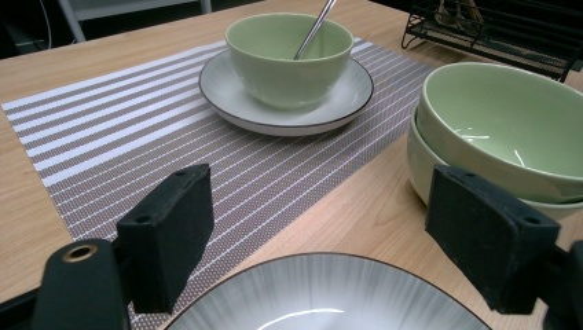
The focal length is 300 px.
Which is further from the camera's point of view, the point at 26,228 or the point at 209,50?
the point at 209,50

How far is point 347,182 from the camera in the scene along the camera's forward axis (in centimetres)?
30.9

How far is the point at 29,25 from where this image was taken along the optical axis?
1546 millimetres

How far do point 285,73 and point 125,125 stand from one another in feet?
0.565

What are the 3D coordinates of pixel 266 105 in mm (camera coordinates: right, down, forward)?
(-32, -74, 369)

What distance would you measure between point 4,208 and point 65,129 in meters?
0.098

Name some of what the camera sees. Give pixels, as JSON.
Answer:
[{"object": "black wire rack", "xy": [497, 28]}]

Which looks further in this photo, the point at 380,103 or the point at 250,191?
the point at 380,103

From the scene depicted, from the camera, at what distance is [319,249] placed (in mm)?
248

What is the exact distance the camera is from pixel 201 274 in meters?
0.203

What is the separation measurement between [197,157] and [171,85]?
0.512 feet

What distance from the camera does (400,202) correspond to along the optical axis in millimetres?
298

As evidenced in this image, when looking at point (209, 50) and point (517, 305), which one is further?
point (209, 50)

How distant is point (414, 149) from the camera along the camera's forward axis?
0.254m

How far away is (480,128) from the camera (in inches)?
12.13

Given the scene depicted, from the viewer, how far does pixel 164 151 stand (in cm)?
28.8

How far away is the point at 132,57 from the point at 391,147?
0.382 metres

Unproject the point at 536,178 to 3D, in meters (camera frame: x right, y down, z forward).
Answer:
(0.161, 0.008, 0.195)
